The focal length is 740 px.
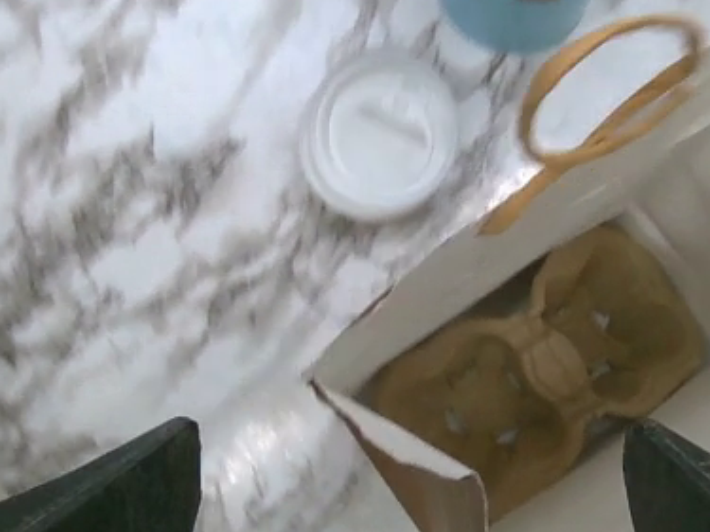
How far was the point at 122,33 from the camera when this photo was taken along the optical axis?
51.8 centimetres

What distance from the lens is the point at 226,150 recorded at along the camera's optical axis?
498 mm

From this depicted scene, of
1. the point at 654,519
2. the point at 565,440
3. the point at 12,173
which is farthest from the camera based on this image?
the point at 12,173

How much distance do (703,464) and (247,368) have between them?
1.239 ft

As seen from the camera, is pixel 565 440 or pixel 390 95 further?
pixel 390 95

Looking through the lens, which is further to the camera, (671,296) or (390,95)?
(390,95)

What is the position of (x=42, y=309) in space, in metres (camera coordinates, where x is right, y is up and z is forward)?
(-0.189, -0.028, 0.475)

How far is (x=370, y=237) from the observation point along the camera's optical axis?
1.583 ft

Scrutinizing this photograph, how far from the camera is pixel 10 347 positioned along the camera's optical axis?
47.0cm

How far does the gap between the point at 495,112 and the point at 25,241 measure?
0.31 metres

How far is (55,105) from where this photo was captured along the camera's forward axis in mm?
506

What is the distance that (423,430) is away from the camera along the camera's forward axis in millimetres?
415

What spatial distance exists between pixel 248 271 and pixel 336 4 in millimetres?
191

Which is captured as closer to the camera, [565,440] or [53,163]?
[565,440]

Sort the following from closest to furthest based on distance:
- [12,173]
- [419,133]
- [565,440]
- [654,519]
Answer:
[654,519], [565,440], [419,133], [12,173]

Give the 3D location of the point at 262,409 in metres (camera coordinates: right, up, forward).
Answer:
(-0.056, -0.089, 0.458)

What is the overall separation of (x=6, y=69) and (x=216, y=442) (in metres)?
0.27

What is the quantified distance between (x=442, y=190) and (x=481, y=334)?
0.413 feet

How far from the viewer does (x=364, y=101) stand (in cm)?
46.0

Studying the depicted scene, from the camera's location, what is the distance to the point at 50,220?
0.49 metres

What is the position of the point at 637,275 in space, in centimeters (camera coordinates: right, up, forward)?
(15.4, -0.5, 39.3)

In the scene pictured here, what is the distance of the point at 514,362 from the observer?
39.6cm

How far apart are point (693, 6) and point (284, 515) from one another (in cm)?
44.5
